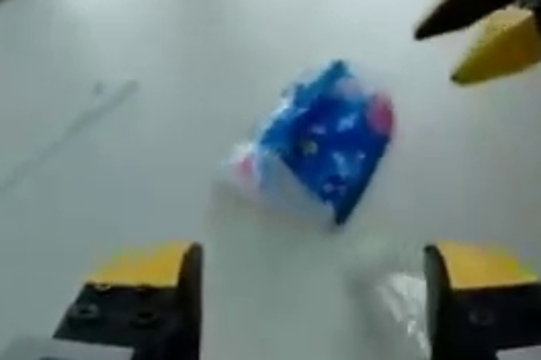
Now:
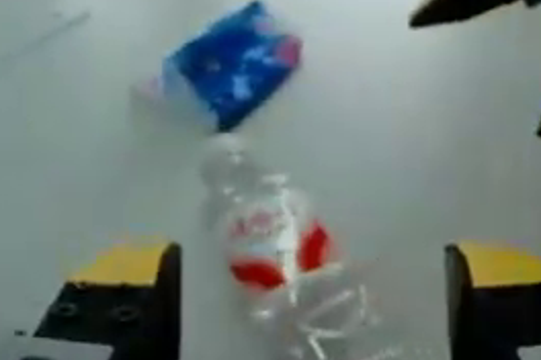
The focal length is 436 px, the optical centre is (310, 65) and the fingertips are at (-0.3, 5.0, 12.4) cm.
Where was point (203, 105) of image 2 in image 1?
[314, 197]
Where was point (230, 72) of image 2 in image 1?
[329, 150]
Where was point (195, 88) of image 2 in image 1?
[299, 178]
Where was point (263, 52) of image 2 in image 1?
[355, 119]
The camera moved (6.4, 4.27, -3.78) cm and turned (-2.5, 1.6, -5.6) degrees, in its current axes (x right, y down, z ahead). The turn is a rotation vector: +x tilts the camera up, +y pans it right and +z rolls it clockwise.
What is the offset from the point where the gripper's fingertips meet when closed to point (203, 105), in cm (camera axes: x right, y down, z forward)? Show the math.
Match in image 1: (314, 197)
Lens distortion: small
Corrected for the turn = (314, 197) rotated by (2.5, -1.6, 5.6) degrees = (290, 176)
Disparity in x = 290 − 203 = 87 px
Pixels from centre = 290 − 310 = -20 px
Depth = (focal length × move right − pixels from centre × move ahead) / disparity = (436 × 6.4 − (-20) × (-3.78)) / 87 = (2790.4 − 75.6) / 87 = 2714.8 / 87 = 31.2 cm
Right of the camera ≈ -7.8 cm
Down from the camera ≈ 2.9 cm
Offset = (right, down, depth) − fingertips = (-7.8, 2.9, 31.2) − (-0.3, 5.0, 12.4) = (-7.5, -2.1, 18.8) cm
Between the fingers? no
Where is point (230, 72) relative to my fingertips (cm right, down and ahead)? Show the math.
Match in image 1: (329, 150)
Lens distortion: small
Corrected for the turn = (329, 150) rotated by (2.5, -1.6, 5.6) degrees = (309, 131)
Disparity in x = 309 − 230 = 79 px
Pixels from centre = 309 − 310 = -1 px
Depth = (focal length × move right − pixels from centre × move ahead) / disparity = (436 × 6.4 − (-1) × (-3.78)) / 79 = (2790.4 − 3.78) / 79 = 2786.62 / 79 = 35.3 cm
Right of the camera = (x − centre x) × depth / focal length = (230 − 310) × 35.3 / 436 = -6.5 cm
Down from the camera = (y − centre y) × depth / focal length = (72 − 65) × 35.3 / 436 = 0.6 cm
Offset = (right, down, depth) − fingertips = (-6.5, 0.6, 35.3) − (-0.3, 5.0, 12.4) = (-6.2, -4.4, 22.9) cm
Between the fingers? no
